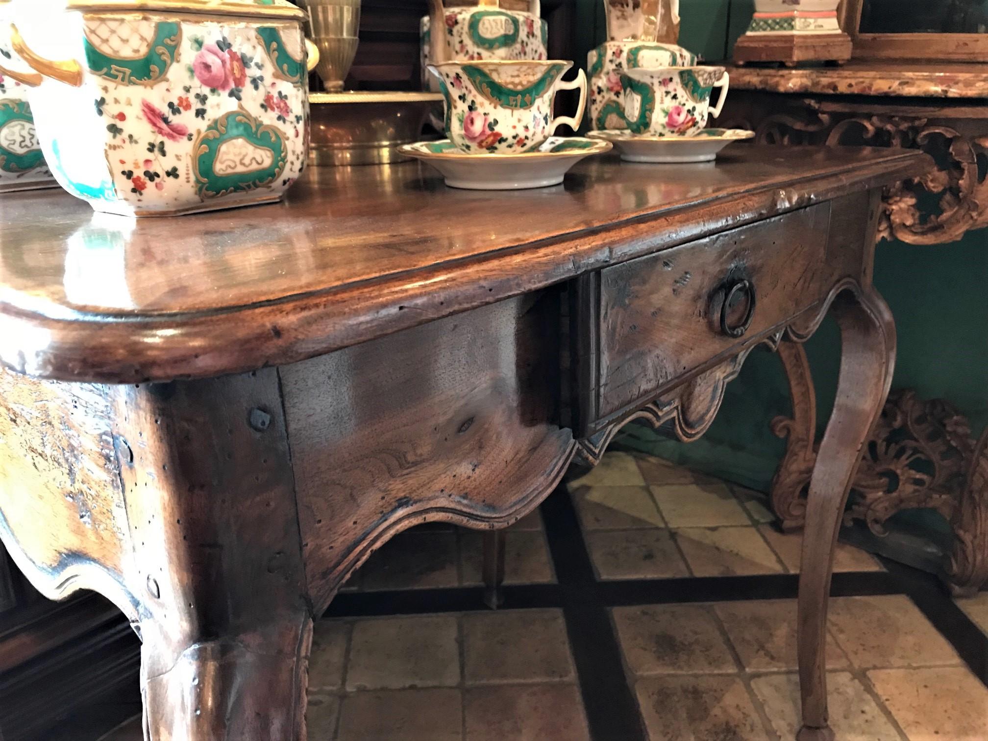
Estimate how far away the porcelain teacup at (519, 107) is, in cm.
58.9
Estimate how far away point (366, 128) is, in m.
0.79
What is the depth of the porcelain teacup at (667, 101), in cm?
73.6
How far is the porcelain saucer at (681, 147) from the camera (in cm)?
72.7
